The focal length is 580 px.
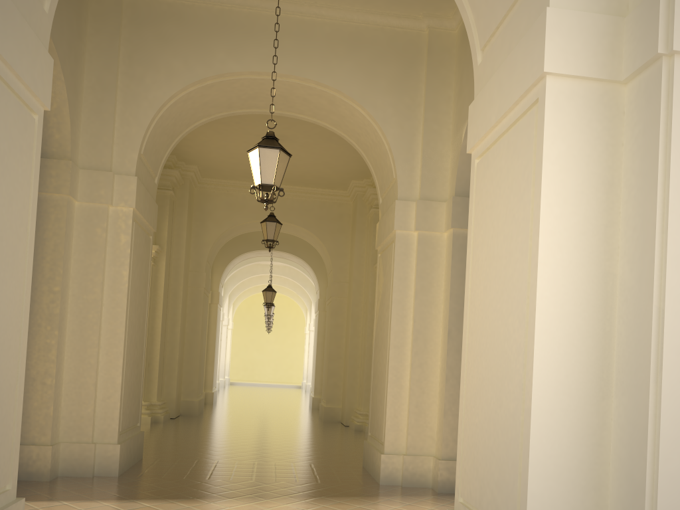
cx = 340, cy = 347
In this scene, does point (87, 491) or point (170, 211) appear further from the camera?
point (170, 211)

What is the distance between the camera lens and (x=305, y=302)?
34.0 m

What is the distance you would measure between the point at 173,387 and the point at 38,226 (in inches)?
325

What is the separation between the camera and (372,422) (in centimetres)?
919

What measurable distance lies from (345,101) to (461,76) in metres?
1.65

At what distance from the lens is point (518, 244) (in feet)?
13.2

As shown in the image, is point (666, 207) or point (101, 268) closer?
point (666, 207)

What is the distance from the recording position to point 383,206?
927 centimetres

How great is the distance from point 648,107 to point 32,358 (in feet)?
22.9

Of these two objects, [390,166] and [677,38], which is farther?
[390,166]

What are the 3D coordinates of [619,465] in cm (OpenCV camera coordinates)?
(175, 74, 365)

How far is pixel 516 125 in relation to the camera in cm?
428

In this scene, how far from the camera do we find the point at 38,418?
23.7ft

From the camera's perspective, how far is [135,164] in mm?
7814

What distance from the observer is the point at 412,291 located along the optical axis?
8.24 metres

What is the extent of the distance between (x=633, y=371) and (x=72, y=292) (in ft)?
22.0

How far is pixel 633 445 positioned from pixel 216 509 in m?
4.32

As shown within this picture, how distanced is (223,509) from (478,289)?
3594 mm

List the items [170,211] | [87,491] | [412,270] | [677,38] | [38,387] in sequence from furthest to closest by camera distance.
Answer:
[170,211] > [412,270] > [38,387] > [87,491] > [677,38]

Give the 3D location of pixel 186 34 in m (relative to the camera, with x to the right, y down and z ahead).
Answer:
(-2.10, -4.28, 7.94)

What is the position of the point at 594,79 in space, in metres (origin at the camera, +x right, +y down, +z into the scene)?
(1.65, -1.75, 3.78)

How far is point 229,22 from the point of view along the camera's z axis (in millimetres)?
8007

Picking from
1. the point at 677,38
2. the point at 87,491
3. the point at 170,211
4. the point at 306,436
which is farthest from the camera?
the point at 170,211
